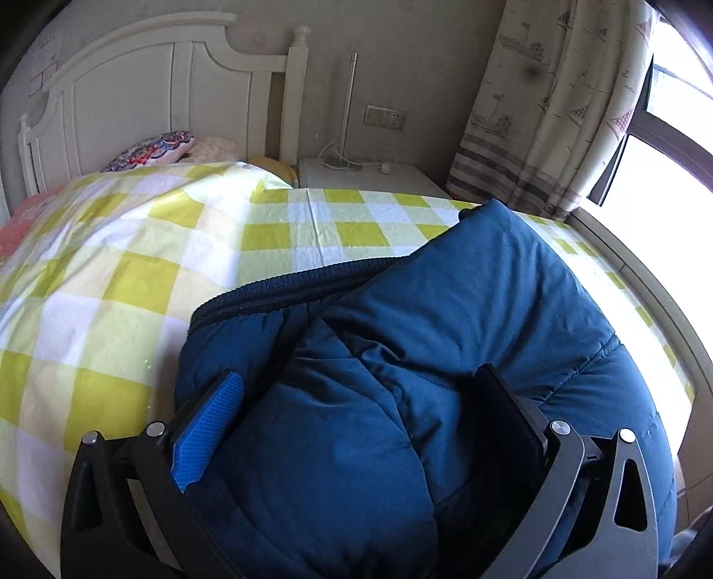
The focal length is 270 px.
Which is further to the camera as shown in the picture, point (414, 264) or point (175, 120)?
point (175, 120)

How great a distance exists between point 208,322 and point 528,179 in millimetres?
923

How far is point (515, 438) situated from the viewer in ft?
0.227

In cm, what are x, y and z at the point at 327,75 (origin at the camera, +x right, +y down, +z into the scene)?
(-11.5, -82.2, 77.7)

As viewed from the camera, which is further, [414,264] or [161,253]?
[161,253]

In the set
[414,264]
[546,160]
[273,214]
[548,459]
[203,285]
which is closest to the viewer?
[548,459]

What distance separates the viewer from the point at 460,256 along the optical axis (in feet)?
0.418

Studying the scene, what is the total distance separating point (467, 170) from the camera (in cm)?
87.5

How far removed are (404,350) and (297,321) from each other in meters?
0.051

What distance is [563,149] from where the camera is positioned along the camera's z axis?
0.520 meters

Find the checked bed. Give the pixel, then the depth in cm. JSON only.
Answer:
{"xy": [134, 276], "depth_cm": 16.1}

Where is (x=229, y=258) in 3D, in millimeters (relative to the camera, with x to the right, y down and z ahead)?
(-125, -37, 246)

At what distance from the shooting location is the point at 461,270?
0.123 metres

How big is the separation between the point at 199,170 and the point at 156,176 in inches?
2.46

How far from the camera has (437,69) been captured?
0.806 metres

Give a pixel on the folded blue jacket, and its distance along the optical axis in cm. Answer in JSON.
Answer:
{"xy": [467, 321], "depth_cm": 11.2}

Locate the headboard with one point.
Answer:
(147, 98)

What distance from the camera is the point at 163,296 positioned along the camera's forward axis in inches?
6.61

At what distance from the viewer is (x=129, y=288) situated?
0.153 meters

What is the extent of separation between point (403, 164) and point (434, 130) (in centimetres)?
21.7
